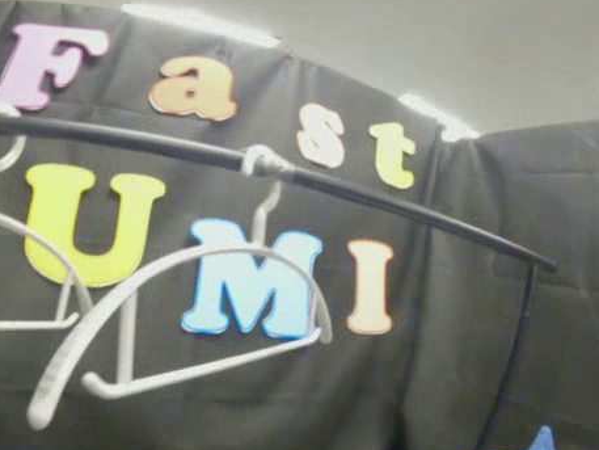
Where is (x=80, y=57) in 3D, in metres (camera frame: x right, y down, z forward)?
(-0.539, -0.549, 0.934)

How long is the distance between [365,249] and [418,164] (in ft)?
1.618

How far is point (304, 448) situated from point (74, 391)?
0.687 meters

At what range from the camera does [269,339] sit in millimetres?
1050

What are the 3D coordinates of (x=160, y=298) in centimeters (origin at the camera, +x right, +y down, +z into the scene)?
(-31.9, 18.7, 90.9)

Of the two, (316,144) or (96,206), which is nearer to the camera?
(96,206)

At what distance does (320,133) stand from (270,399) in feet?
2.947

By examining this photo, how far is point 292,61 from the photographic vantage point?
4.132 ft

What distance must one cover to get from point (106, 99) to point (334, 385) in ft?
3.587

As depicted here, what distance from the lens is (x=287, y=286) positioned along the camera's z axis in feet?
3.601

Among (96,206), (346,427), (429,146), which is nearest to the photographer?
(96,206)

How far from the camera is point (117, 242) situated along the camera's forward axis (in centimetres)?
91.6

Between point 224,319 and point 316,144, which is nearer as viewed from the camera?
point 224,319

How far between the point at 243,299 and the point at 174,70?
2.424ft

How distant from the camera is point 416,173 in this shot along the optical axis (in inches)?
58.45

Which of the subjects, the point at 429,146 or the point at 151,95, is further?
the point at 429,146

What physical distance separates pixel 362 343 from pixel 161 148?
1036 millimetres

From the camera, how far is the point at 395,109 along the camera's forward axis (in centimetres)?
147.5

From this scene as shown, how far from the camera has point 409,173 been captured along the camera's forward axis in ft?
4.804

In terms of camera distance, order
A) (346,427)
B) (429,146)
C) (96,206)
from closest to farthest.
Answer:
(96,206) < (346,427) < (429,146)

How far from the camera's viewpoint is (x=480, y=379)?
1.063 metres

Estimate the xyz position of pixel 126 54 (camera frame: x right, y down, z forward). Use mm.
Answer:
(-432, -558, 998)

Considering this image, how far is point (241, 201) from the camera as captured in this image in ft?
3.645
